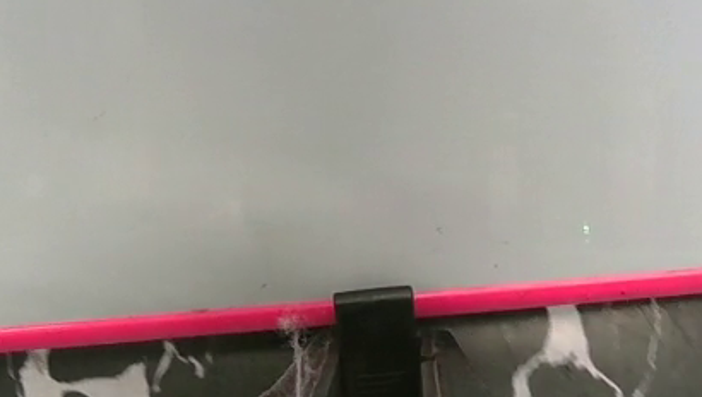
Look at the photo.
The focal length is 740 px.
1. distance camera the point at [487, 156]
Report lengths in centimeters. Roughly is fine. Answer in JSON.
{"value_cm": 16}
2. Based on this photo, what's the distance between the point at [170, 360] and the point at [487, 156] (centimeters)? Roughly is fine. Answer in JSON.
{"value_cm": 8}
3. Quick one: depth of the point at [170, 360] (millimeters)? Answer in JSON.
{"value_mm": 160}
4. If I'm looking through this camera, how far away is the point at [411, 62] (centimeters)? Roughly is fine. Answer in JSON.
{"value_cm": 16}
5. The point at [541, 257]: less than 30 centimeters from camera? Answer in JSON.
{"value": true}
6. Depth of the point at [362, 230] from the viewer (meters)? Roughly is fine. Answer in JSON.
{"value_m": 0.16}
